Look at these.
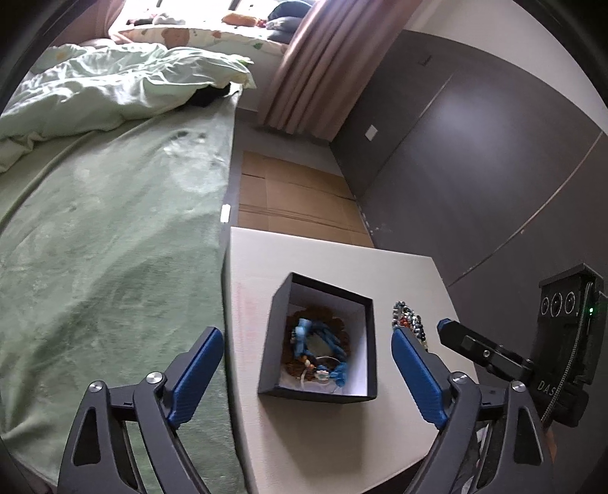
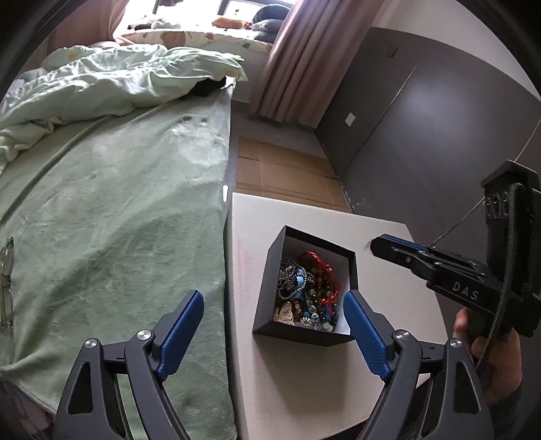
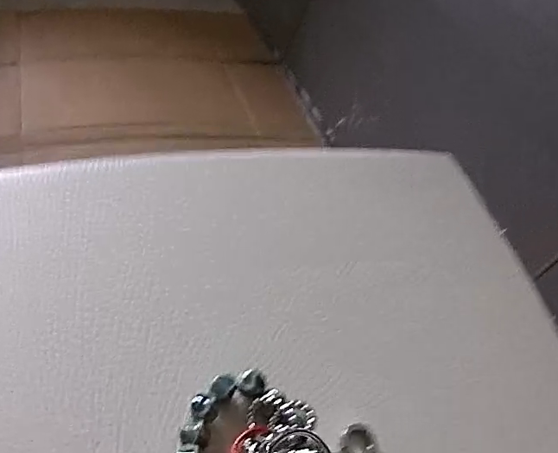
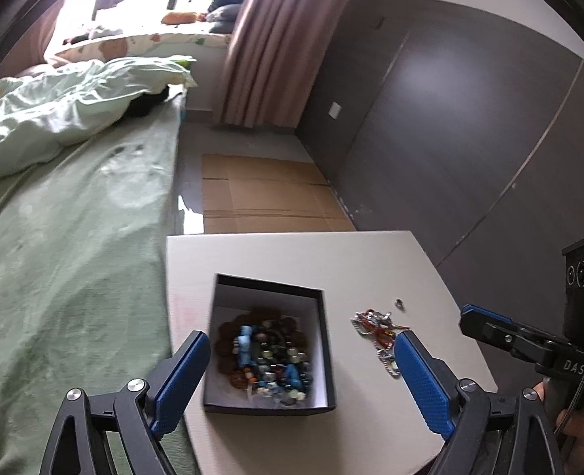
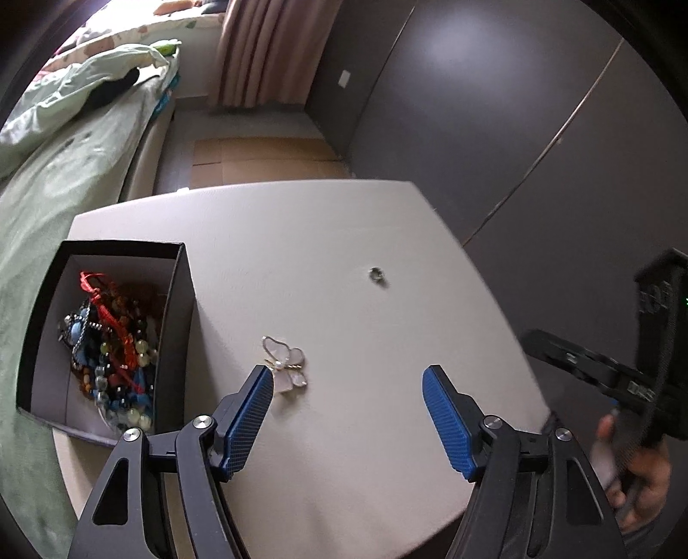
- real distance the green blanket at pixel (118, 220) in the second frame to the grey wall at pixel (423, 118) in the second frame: 113.3 cm
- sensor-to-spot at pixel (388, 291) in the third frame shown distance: 21.9 cm
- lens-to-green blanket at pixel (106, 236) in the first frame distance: 20.6 cm
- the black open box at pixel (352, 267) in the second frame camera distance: 24.6 cm
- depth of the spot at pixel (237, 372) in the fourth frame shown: 19.0 cm
